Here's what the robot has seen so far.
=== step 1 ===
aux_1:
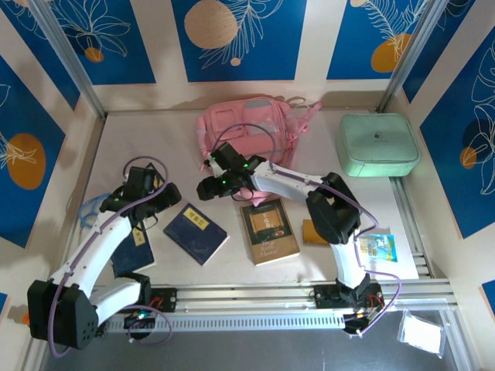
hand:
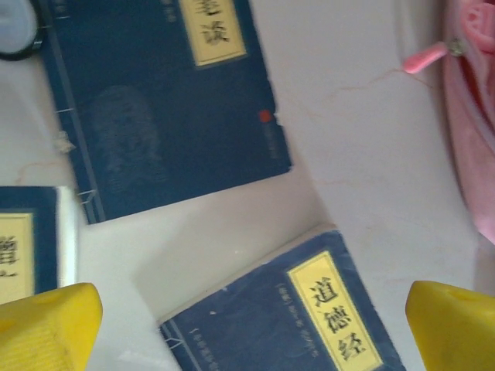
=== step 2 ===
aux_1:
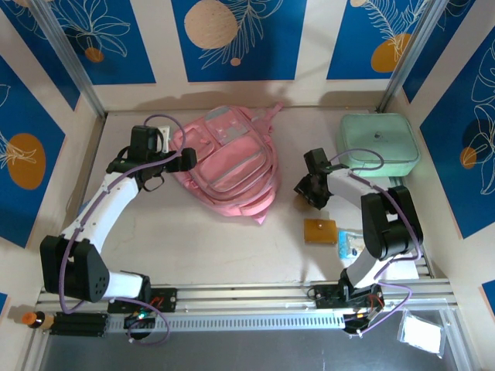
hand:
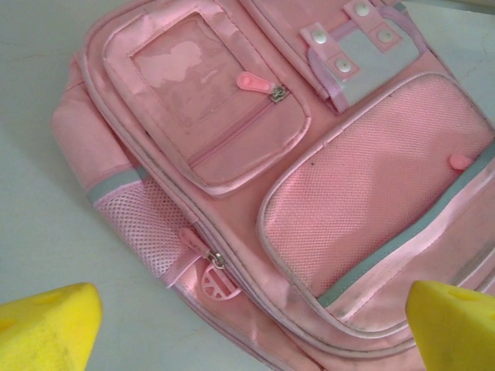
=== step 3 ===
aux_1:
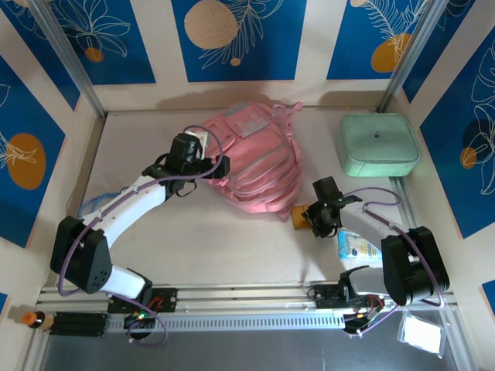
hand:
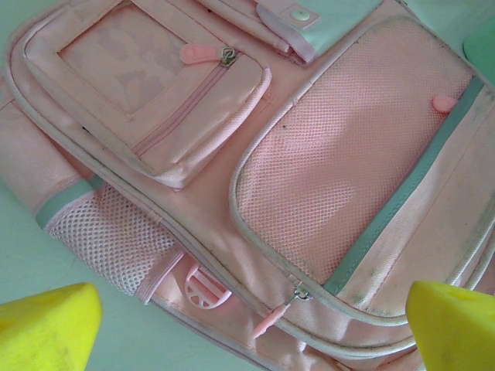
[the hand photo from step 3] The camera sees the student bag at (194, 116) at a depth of 196 mm.
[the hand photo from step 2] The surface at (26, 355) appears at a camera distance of 66 mm.
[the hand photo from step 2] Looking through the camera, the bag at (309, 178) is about 228 mm away.
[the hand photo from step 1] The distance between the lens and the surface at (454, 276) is 247 mm.
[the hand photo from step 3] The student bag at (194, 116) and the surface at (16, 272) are 178 mm apart.
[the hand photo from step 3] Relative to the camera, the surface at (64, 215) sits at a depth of 189 mm.
